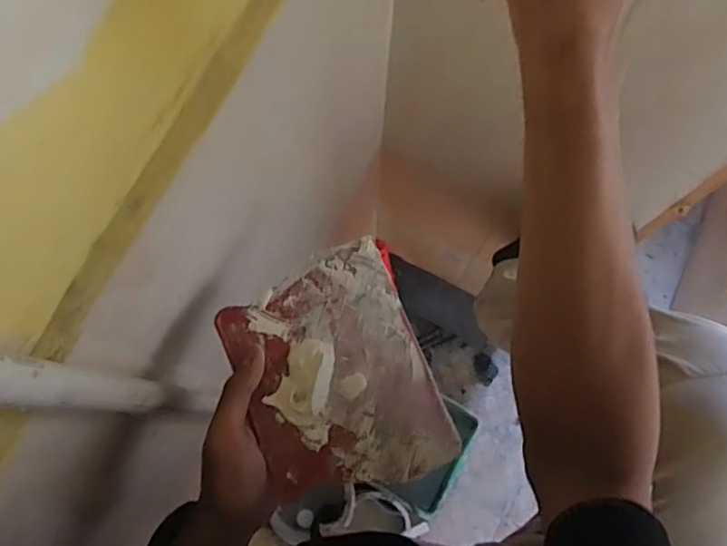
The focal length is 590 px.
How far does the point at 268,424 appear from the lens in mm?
402

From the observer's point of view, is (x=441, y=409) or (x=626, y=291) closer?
(x=626, y=291)

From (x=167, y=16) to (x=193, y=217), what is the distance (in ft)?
0.490

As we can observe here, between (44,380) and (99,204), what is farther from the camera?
(99,204)

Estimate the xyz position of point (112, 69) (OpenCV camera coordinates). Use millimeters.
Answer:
(-107, -87, 255)

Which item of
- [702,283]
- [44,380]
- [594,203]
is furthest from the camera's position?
[702,283]

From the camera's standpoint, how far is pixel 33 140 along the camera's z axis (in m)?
0.225

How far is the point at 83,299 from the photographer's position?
0.303m

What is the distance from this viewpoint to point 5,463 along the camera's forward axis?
29.2 centimetres

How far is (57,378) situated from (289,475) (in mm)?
179

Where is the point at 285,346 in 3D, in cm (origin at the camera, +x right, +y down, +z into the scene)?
(-5.5, 5.1, 41.9)

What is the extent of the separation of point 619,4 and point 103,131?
22.7 centimetres

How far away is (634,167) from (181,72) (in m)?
0.480

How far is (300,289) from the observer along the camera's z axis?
43.5 centimetres

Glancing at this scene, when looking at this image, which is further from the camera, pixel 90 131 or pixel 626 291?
pixel 626 291

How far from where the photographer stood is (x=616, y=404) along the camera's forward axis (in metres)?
0.329

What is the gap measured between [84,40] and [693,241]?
1897 millimetres

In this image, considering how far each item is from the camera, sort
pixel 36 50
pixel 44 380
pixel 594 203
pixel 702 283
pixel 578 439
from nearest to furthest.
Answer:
pixel 36 50
pixel 44 380
pixel 594 203
pixel 578 439
pixel 702 283

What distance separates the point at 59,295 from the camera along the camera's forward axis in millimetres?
292

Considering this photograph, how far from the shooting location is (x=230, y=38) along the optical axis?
0.331 m

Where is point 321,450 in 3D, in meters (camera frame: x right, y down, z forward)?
(-0.029, 0.121, 0.405)

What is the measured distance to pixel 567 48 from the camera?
250 mm

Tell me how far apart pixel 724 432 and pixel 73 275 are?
16.24 inches
